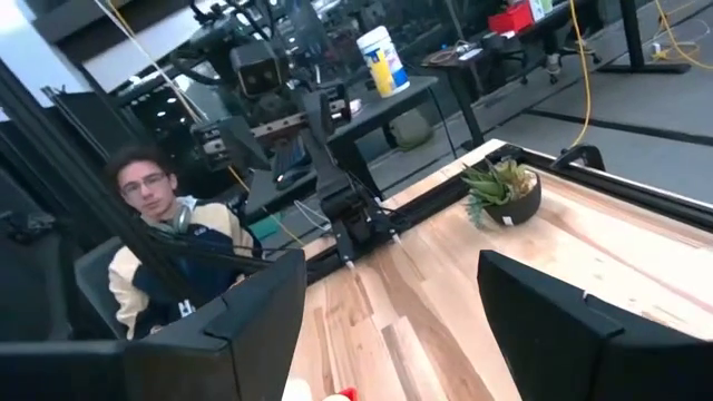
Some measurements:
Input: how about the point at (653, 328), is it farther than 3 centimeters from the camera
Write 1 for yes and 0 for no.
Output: 1
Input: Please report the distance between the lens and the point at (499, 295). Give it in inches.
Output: roughly 3.6 inches
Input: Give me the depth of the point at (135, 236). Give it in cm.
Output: roughly 66.5 centimeters
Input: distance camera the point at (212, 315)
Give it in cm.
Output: roughly 6.6 centimeters
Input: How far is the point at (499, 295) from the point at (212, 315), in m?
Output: roughly 0.068 meters
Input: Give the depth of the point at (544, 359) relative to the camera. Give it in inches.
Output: roughly 2.9 inches
